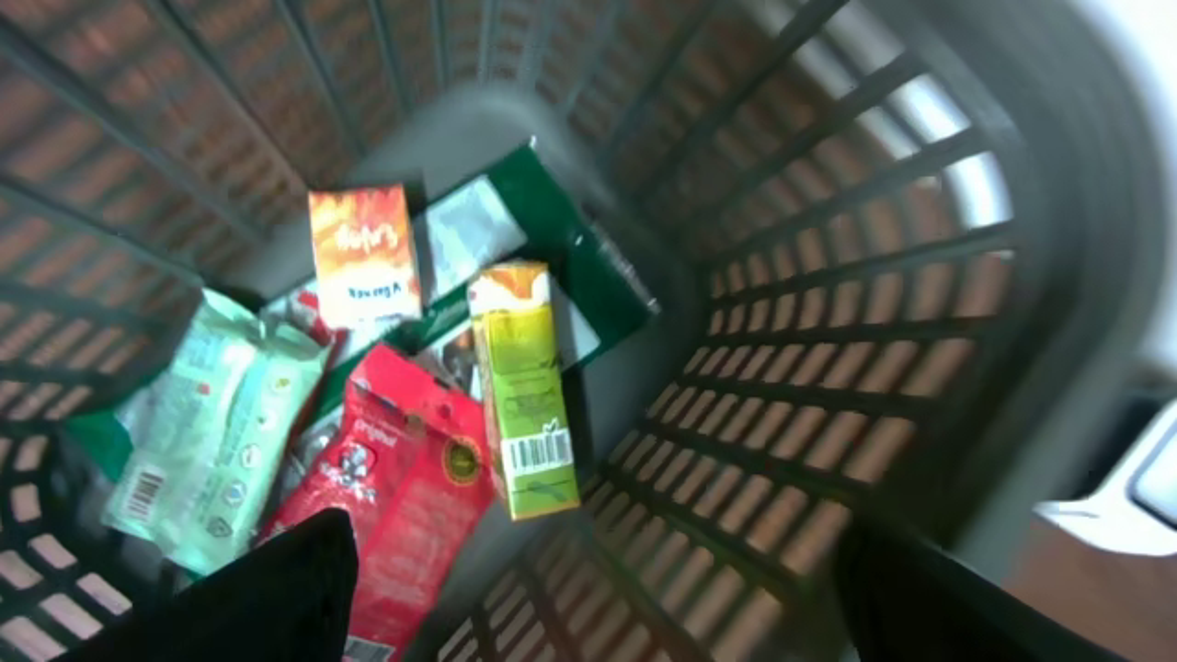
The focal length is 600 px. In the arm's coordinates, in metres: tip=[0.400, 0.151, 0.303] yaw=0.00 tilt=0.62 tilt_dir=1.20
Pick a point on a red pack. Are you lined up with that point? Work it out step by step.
Red pack: pixel (401, 471)
Going straight down, the gripper lands at: (477, 437)
Offset right in the picture ≈ -0.041 m
Offset up in the picture ≈ -0.016 m
Picture right, in the arm's axes = (cos(yaw), sin(yaw)) = (cos(0.00), sin(0.00)) = (1.000, 0.000)
Picture up, in the arm's axes = (-sin(yaw), cos(yaw)) = (0.000, 1.000)
Move = offset right · picture right + offset up · picture up = -0.041 · (1.000, 0.000) + (-0.016) · (0.000, 1.000) = (-0.041, -0.016) m
Goal = tip + move = (0.400, 0.151) + (-0.041, -0.016) = (0.359, 0.135) m
Length of the move = √((-0.041)² + (-0.016)²) = 0.044 m
Lined up (within 0.02 m)? 0.044 ≥ 0.02, so no
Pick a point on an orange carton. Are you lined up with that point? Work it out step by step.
Orange carton: pixel (361, 232)
Going straight down, the gripper lands at: (477, 437)
Offset right in the picture ≈ -0.068 m
Offset up in the picture ≈ 0.112 m
Picture right, in the arm's axes = (cos(yaw), sin(yaw)) = (cos(0.00), sin(0.00)) = (1.000, 0.000)
Picture up, in the arm's axes = (-sin(yaw), cos(yaw)) = (0.000, 1.000)
Move = offset right · picture right + offset up · picture up = -0.068 · (1.000, 0.000) + 0.112 · (0.000, 1.000) = (-0.068, 0.112) m
Goal = tip + move = (0.400, 0.151) + (-0.068, 0.112) = (0.332, 0.263) m
Length of the move = √((-0.068)² + 0.112²) = 0.131 m
Lined up (within 0.02 m)? 0.131 ≥ 0.02, so no
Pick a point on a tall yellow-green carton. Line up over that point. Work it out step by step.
Tall yellow-green carton: pixel (508, 293)
Going straight down, the gripper lands at: (477, 437)
Offset right in the picture ≈ 0.010 m
Offset up in the picture ≈ 0.078 m
Picture right, in the arm's axes = (cos(yaw), sin(yaw)) = (cos(0.00), sin(0.00)) = (1.000, 0.000)
Picture up, in the arm's axes = (-sin(yaw), cos(yaw)) = (0.000, 1.000)
Move = offset right · picture right + offset up · picture up = 0.010 · (1.000, 0.000) + 0.078 · (0.000, 1.000) = (0.010, 0.078) m
Goal = tip + move = (0.400, 0.151) + (0.010, 0.078) = (0.410, 0.229) m
Length of the move = √(0.010² + 0.078²) = 0.079 m
Already lined up (within 0.02 m)? 0.079 ≥ 0.02, so no
